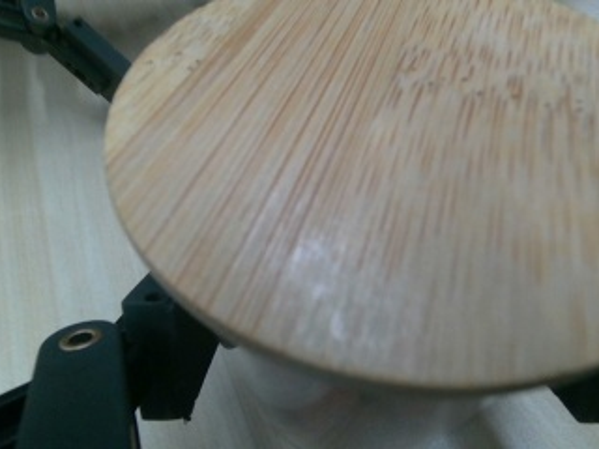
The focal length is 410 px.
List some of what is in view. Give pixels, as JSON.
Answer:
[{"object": "round bamboo lid", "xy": [416, 188]}]

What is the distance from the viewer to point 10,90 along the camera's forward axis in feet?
0.657

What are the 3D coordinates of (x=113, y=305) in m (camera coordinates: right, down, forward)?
(-0.057, 0.025, 0.128)

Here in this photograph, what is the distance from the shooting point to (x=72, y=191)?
158mm

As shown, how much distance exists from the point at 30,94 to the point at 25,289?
0.110 meters

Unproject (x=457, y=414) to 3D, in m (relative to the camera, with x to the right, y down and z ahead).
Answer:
(0.038, 0.046, 0.096)

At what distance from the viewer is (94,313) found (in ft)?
0.417

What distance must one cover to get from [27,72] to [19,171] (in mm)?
73

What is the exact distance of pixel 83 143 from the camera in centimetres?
17.5

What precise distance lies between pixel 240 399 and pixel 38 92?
0.179 meters

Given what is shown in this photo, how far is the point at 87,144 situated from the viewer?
174 mm

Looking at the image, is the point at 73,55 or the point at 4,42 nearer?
the point at 73,55

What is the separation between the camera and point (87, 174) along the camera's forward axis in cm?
16.3

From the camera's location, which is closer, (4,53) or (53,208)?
(53,208)

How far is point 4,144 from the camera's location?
0.580ft

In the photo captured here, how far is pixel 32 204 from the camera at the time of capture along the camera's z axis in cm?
15.5

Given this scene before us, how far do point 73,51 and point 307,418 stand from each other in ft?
0.594
